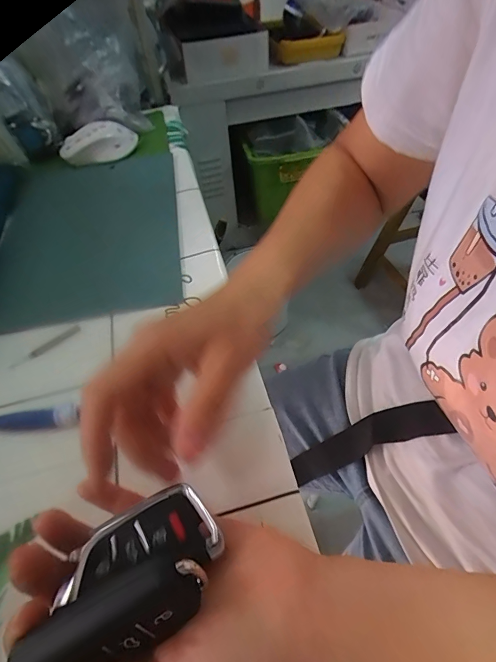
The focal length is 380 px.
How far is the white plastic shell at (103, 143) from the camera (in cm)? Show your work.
Opposite edges: (59, 150), (138, 141)
True span ≈ 10.7 cm
Span in pixels = √((138 - 59)² + (150 - 141)²) = 80 px
Depth = focal length × true span / span in pixels = 380 × 10.7 / 80 = 50.8 cm
